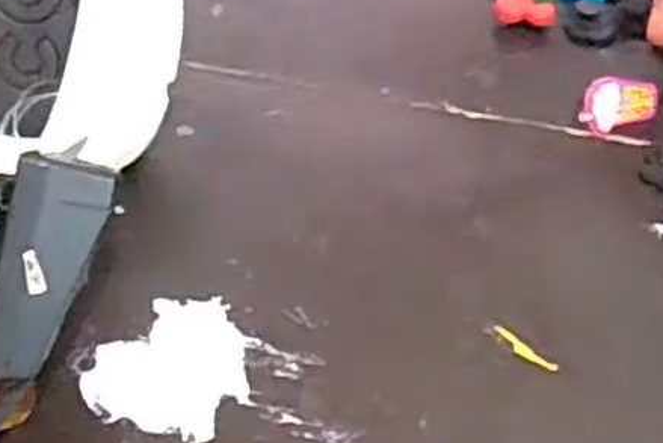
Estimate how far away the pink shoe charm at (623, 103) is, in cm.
39.7
